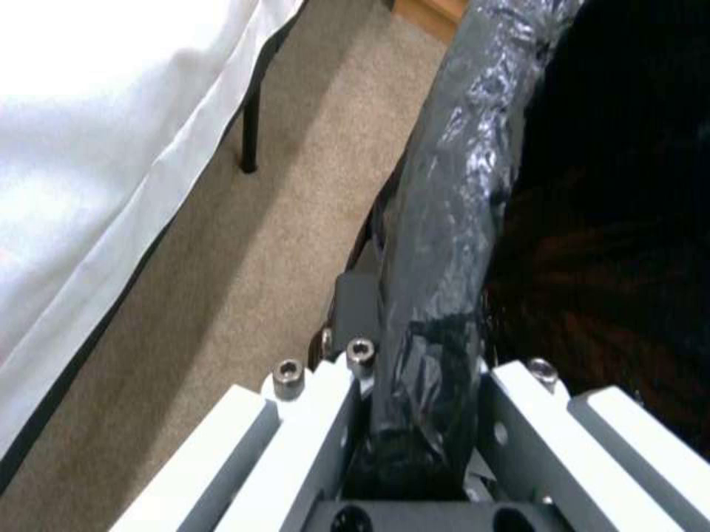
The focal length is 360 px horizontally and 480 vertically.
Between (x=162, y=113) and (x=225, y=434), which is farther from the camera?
(x=162, y=113)

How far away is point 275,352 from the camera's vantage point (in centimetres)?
52.9

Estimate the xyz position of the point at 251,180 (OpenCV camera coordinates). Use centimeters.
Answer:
(-18.0, -11.2, 63.5)

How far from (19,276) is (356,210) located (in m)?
0.581

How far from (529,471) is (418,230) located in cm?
4.4

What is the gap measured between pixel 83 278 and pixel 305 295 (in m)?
0.426

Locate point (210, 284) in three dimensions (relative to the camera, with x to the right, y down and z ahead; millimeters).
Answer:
(-214, 21, 540)

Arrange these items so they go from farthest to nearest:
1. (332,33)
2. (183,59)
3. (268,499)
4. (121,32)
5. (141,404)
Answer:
1. (332,33)
2. (141,404)
3. (183,59)
4. (121,32)
5. (268,499)

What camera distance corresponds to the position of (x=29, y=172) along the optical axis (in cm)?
10.8

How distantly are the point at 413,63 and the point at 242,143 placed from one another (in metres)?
0.524

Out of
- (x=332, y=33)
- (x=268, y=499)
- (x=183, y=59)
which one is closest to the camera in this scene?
(x=268, y=499)

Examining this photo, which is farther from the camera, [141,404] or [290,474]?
[141,404]

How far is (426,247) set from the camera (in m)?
0.078

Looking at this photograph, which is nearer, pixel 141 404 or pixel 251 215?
pixel 141 404

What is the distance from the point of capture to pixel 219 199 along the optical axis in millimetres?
601

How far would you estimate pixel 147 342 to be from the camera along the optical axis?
1.583ft

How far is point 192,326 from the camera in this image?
20.02 inches

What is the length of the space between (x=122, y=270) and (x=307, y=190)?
0.494m

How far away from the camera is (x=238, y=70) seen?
0.750 ft

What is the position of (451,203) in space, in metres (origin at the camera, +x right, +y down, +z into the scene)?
(0.022, -0.010, 0.080)

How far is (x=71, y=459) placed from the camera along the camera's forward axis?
0.409 metres

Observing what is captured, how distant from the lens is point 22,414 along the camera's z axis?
151 millimetres

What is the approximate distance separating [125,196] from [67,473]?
1.272ft
